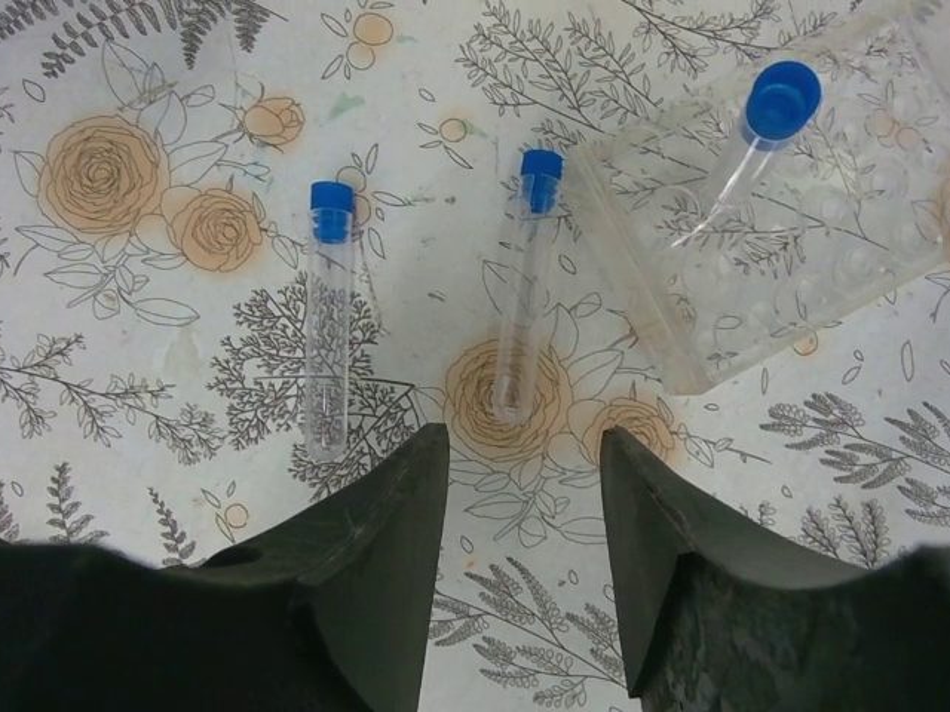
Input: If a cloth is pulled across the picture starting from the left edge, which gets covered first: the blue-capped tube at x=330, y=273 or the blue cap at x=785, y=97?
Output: the blue-capped tube
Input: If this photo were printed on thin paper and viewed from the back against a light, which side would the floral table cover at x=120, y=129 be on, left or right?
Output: right
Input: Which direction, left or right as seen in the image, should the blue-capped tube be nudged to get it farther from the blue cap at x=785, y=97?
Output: left
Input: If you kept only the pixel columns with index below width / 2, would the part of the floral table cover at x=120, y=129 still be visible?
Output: yes
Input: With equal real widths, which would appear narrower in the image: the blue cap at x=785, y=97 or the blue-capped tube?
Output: the blue-capped tube
